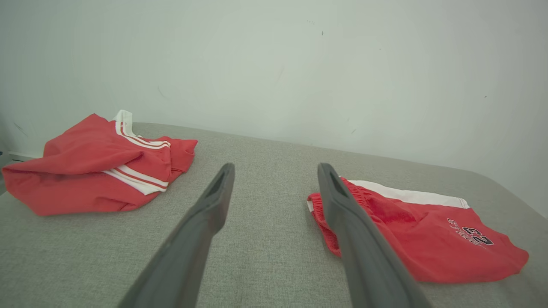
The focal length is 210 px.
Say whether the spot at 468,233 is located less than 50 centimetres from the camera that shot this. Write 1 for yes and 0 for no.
1
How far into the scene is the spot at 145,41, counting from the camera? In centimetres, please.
49.7 centimetres
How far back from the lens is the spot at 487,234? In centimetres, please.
30.2 centimetres
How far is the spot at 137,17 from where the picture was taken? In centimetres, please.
47.2 centimetres
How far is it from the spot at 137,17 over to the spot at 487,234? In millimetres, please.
800 millimetres
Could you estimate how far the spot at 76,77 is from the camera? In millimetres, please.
525 millimetres
